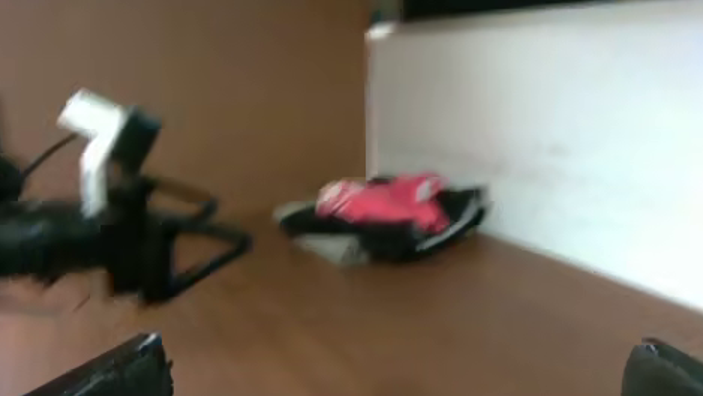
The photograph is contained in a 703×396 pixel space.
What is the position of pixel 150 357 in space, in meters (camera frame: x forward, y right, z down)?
(0.092, -0.036, 0.029)

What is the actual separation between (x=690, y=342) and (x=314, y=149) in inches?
31.76

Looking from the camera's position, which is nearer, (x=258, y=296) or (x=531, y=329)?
(x=531, y=329)

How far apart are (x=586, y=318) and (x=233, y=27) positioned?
0.824 m

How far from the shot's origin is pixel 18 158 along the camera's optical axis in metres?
0.864

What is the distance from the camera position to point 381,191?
0.891m

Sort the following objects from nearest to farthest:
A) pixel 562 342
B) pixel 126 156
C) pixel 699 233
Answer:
pixel 126 156 → pixel 562 342 → pixel 699 233

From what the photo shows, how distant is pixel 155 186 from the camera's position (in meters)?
0.434

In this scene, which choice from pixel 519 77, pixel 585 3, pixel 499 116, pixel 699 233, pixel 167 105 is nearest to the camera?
pixel 699 233

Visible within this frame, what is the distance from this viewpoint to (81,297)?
69.9 centimetres

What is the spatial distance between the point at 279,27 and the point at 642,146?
0.738 metres

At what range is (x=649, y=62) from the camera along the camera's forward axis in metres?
0.590

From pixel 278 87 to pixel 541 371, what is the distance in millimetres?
780

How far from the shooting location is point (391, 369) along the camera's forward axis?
20.02 inches

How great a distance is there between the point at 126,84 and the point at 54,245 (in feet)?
2.131

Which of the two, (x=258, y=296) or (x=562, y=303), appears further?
(x=258, y=296)

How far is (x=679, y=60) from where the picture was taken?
1.831 ft

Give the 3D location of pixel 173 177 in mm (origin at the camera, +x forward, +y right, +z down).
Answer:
(980, -343, -40)

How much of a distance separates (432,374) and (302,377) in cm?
13.3

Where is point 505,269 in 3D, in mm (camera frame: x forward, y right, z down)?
(732, 238, 109)

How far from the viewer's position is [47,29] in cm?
85.1

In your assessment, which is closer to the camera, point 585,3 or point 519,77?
point 585,3

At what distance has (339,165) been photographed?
3.797ft
